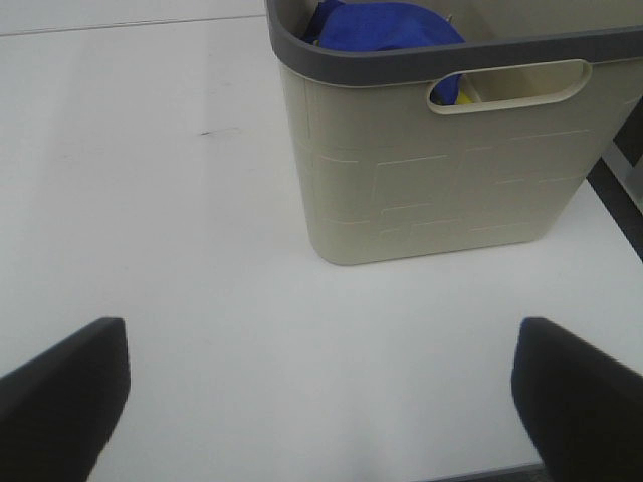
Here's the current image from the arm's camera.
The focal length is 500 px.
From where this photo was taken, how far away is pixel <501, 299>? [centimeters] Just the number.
41.8
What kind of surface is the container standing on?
A plain white tabletop
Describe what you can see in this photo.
A plastic bin with a darker rim and a handle slot stands near the top of a mostly bare surface, with some fabric-like items inside it. Two dark gripper fingers reach in from the lower left and lower right corners.
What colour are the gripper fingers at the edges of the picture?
The gripper fingers are black.
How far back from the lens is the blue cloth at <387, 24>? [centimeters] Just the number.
49.7
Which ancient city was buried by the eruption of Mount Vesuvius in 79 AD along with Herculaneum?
Pompeii was buried along with Herculaneum by that eruption.
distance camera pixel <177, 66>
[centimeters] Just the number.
62.7
